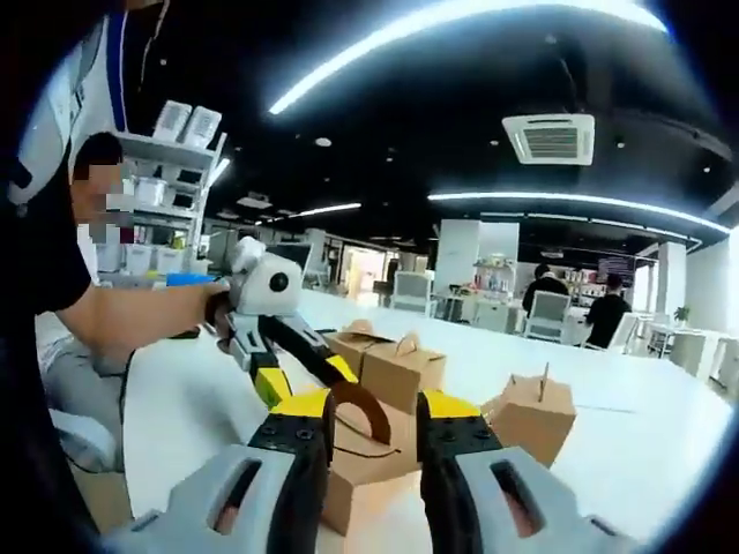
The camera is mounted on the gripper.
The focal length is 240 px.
the surface at (382, 401) camera distance:
0.3 m
the surface at (555, 289) vs the surface at (577, 242) farther:
the surface at (577, 242)
the surface at (499, 211) depth estimate:
4.4 m
farthest of the surface at (559, 157) and the surface at (372, 236):
the surface at (372, 236)
